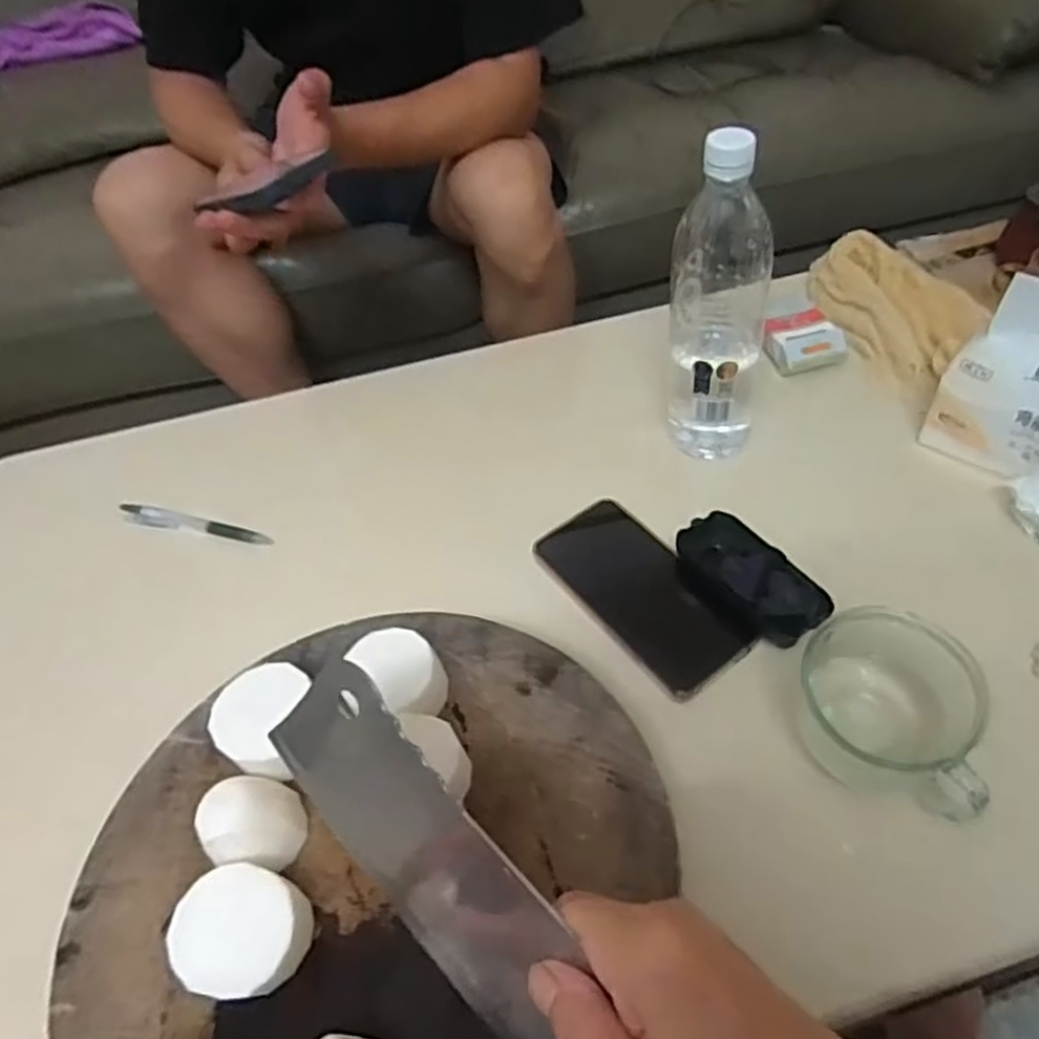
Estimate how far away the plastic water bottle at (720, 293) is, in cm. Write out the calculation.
Endpoints: (731, 126), (710, 459)
True span ~ 24.2 cm
Apparent span = sqrt((731 - 710)**2 + (459 - 126)**2) = 334 px
Focal length ~ 750 px
Distance from the camera = focal length * true span / apparent span = 750 * 24.2 / 334 = 54.3 cm
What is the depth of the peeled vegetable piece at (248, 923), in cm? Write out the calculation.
Endpoints: (166, 931), (313, 931)
True span ~ 7.0 cm
Apparent span = 313 - 166 = 147 px
Distance from the camera = focal length * true span / apparent span = 750 * 7.0 / 147 = 35.7 cm
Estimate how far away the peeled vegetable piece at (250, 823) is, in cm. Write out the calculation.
Endpoints: (194, 823), (308, 823)
True span ~ 5.9 cm
Apparent span = 308 - 194 = 114 px
Distance from the camera = focal length * true span / apparent span = 750 * 5.9 / 114 = 38.8 cm
